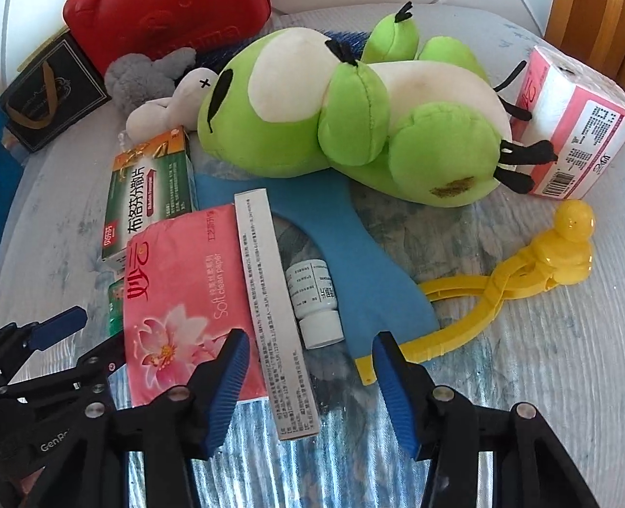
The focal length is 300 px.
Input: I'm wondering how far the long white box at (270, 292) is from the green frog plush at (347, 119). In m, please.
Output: 0.08 metres.
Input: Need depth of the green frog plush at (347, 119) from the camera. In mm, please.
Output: 123 millimetres.
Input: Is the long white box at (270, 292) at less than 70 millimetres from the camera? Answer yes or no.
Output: No.
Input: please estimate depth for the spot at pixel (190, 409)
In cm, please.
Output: 7 centimetres.
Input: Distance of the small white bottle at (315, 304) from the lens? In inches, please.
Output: 7 inches.
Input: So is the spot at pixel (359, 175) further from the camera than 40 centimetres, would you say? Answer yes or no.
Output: No.
